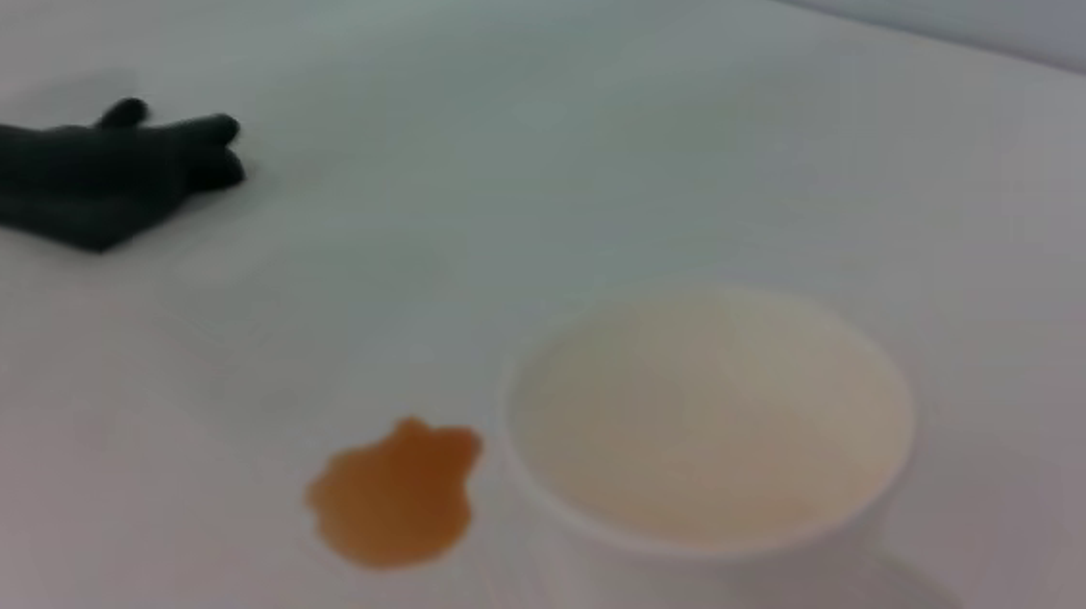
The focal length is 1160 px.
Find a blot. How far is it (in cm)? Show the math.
Location: (398, 490)
Edges: (324, 538), (482, 455)
Size in pixels = sqrt((482 - 324)^2 + (538 - 455)^2) = 178 px
Real size: about 4.9 cm
Depth = focal length * real size / size in pixels = 1160 * 4.9 / 178 = 31.9 cm
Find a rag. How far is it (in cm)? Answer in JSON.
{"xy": [58, 177], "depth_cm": 44.6}
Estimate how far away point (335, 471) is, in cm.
32.7
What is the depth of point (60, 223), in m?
0.44
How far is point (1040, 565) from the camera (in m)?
0.28
